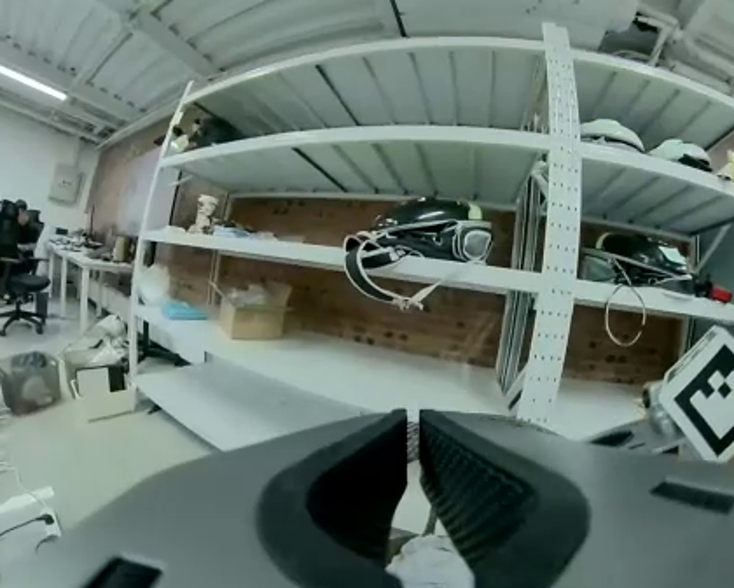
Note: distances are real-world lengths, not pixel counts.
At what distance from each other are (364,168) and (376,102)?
0.43 m

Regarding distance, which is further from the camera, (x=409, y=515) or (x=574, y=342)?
(x=574, y=342)

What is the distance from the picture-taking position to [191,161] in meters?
1.20

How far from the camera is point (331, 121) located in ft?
4.71

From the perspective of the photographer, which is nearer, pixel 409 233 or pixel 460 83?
pixel 409 233

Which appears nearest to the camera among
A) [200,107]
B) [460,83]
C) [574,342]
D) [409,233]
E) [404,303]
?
[404,303]

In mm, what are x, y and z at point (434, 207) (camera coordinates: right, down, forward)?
(209, -275, 786)

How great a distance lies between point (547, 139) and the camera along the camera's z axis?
22.97 inches

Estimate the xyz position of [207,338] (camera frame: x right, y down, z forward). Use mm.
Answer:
(-703, 197, 1098)

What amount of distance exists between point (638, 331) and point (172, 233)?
2.45 meters

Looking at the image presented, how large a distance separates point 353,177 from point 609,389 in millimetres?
1612

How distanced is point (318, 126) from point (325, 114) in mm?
170

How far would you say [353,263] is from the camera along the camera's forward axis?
678mm

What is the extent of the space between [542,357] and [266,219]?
1797 millimetres

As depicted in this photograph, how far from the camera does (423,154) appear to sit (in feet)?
2.92

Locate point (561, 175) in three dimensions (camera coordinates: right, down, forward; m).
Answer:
(0.541, -0.335, 0.576)

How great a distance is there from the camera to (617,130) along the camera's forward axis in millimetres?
531

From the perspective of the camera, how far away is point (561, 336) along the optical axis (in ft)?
1.91

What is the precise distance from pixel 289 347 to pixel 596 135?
1.46 meters

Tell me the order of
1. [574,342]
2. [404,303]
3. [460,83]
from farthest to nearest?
[574,342] → [460,83] → [404,303]

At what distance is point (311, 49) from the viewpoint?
1643 mm

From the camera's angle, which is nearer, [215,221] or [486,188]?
[486,188]

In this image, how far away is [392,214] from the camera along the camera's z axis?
31.78 inches
